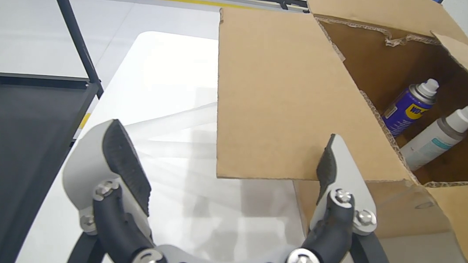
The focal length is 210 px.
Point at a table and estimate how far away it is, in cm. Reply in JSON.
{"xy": [150, 69], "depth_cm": 40.3}
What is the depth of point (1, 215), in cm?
38.6
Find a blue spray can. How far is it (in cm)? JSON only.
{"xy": [412, 106], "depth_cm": 30.1}
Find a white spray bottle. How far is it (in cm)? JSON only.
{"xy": [440, 140], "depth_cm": 26.5}
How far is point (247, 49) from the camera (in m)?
0.20
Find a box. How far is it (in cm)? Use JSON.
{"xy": [283, 83], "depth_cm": 17.2}
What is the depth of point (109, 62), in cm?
140.7
